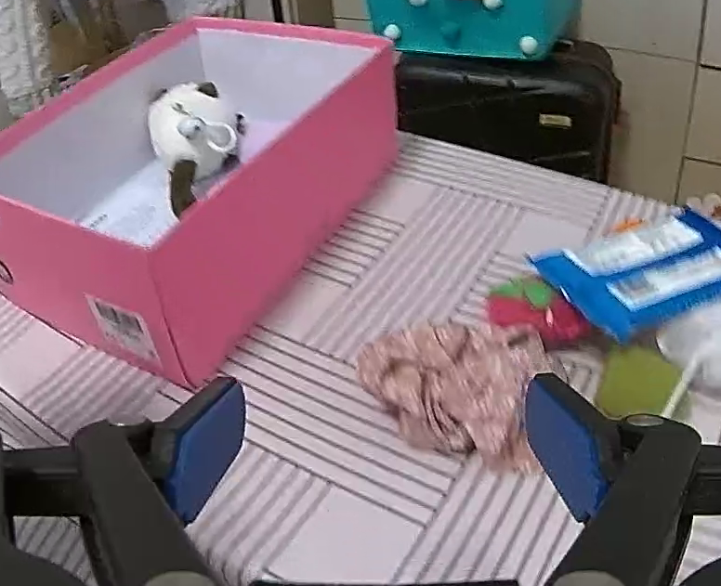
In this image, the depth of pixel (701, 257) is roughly 15in.
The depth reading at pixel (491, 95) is 40in.
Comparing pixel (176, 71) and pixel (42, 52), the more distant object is pixel (42, 52).
